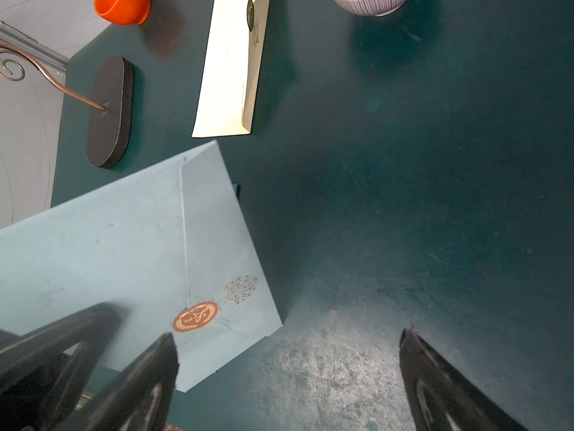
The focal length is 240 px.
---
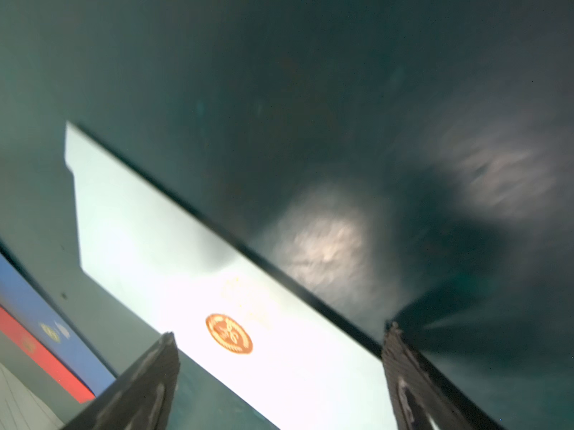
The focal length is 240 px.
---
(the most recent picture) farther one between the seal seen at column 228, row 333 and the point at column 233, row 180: seal seen at column 228, row 333
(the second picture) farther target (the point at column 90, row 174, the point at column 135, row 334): point at column 135, row 334
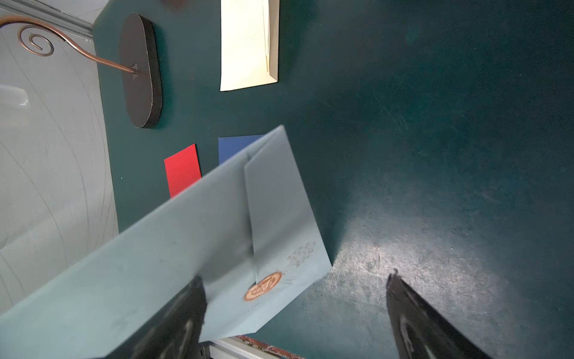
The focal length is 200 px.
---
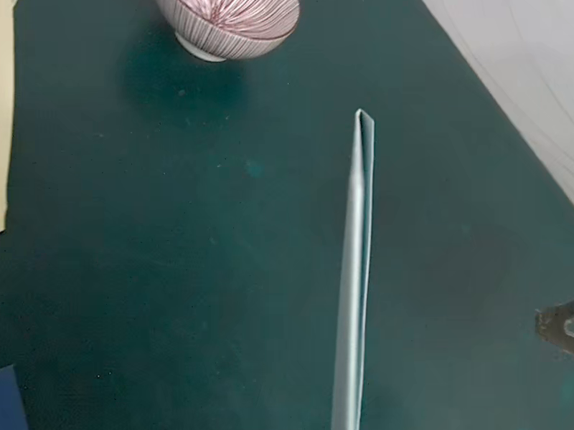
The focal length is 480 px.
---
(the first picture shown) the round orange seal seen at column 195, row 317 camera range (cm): 17.2
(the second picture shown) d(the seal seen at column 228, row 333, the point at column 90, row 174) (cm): 10.9
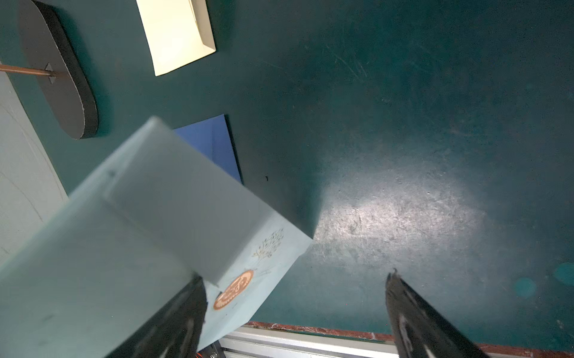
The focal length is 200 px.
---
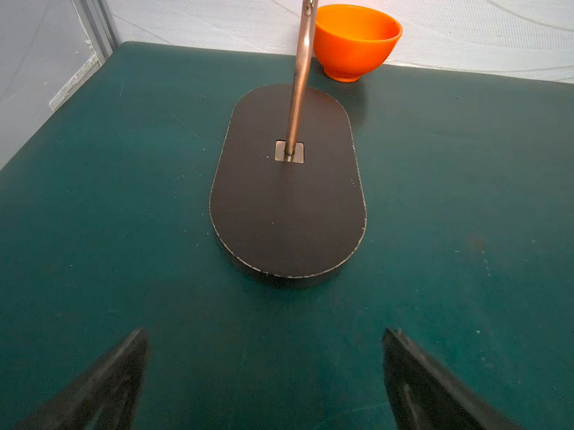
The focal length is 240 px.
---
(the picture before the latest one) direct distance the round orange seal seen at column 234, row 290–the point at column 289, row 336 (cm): 22.3
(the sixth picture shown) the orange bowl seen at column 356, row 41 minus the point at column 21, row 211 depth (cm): 9.6
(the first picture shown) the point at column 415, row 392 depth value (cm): 9.1
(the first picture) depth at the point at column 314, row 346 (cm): 24.7
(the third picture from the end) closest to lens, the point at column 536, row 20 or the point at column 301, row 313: point at column 301, row 313
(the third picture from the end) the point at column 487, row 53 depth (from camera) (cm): 61.8
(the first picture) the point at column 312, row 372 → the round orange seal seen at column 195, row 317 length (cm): 14.0
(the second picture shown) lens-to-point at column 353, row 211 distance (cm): 8.0
